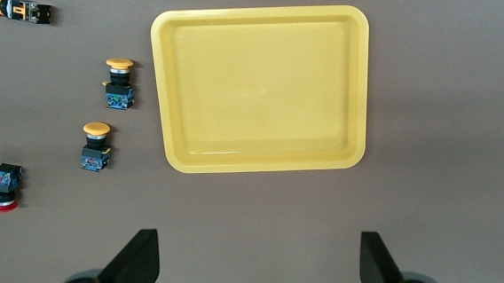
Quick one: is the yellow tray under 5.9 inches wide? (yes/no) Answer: no
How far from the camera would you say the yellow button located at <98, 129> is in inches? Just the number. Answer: 22.2
